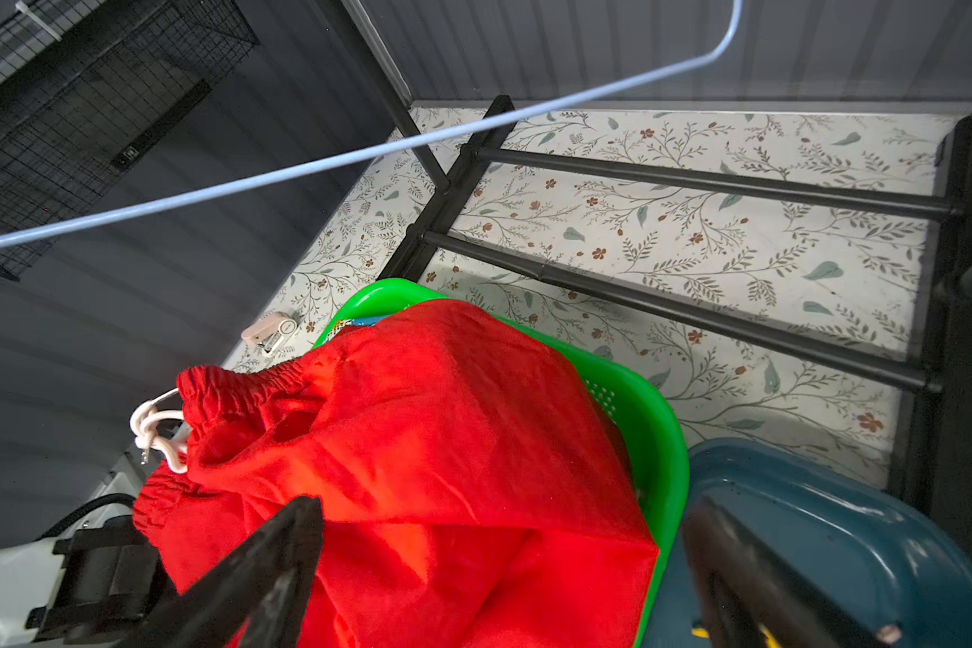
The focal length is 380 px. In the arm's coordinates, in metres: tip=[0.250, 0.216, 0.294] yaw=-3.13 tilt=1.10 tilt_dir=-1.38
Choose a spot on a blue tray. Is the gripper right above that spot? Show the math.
Blue tray: at (891, 569)
Where the gripper would land: (595, 553)
Gap right in the image ~ 0.174 m
Gap up in the image ~ -0.004 m
Image right, in the arm's axes = (cos(yaw), sin(yaw)) = (cos(-3.13), sin(-3.13)) = (-1.000, -0.012)
Image up, in the arm's axes = (-sin(yaw), cos(yaw)) = (0.012, -1.000)
Move = gap right * image right + gap up * image up = 0.174 * (-1.000, -0.012) + (-0.004) * (0.012, -1.000) = (-0.174, 0.002) m
New position = tip + move = (0.250, 0.216) + (-0.174, 0.002) = (0.076, 0.218) m
Length of the move = sqrt((-0.174)**2 + 0.002**2) = 0.174 m
Lined up (within 0.02 m)? 0.174 >= 0.02, so no
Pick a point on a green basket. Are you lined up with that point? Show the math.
Green basket: at (646, 420)
Where the gripper would land: (595, 553)
Gap right in the image ~ 0.038 m
Gap up in the image ~ 0.079 m
Image right, in the arm's axes = (cos(yaw), sin(yaw)) = (cos(-3.13), sin(-3.13)) = (-1.000, -0.012)
Image up, in the arm's axes = (-sin(yaw), cos(yaw)) = (0.012, -1.000)
Move = gap right * image right + gap up * image up = 0.038 * (-1.000, -0.012) + 0.079 * (0.012, -1.000) = (-0.037, -0.079) m
New position = tip + move = (0.250, 0.216) + (-0.037, -0.079) = (0.213, 0.137) m
Length of the move = sqrt((-0.037)**2 + (-0.079)**2) = 0.087 m
Lined up (within 0.02 m)? 0.087 >= 0.02, so no
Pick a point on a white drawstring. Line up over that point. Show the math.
White drawstring: at (148, 415)
Where the gripper would land: (595, 553)
Gap right in the image ~ -0.252 m
Gap up in the image ~ 0.065 m
Image right, in the arm's axes = (cos(yaw), sin(yaw)) = (cos(-3.13), sin(-3.13)) = (-1.000, -0.012)
Image up, in the arm's axes = (-sin(yaw), cos(yaw)) = (0.012, -1.000)
Move = gap right * image right + gap up * image up = -0.252 * (-1.000, -0.012) + 0.065 * (0.012, -1.000) = (0.253, -0.062) m
New position = tip + move = (0.250, 0.216) + (0.253, -0.062) = (0.503, 0.154) m
Length of the move = sqrt(0.253**2 + (-0.062)**2) = 0.260 m
Lined up before moving (within 0.02 m)? 0.260 >= 0.02, so no
